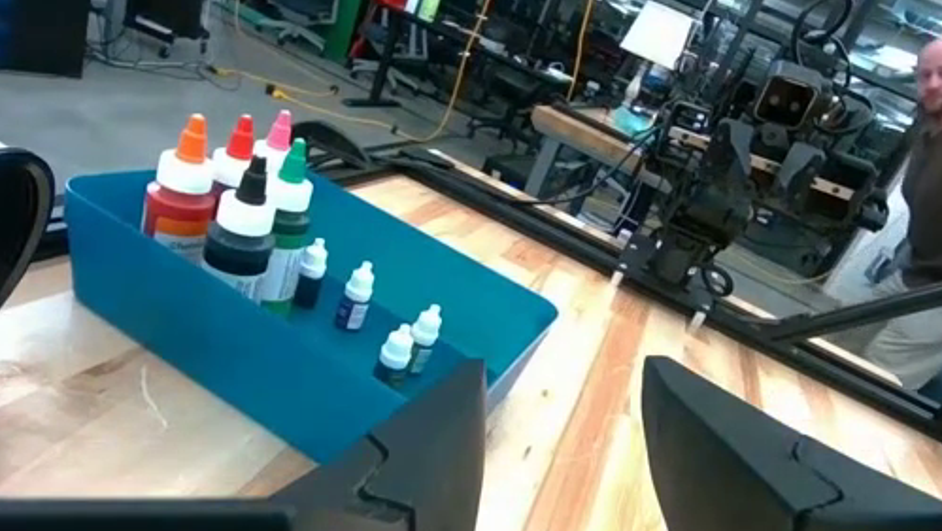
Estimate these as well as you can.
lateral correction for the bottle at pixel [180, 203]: left
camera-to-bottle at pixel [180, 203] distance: 0.326 m
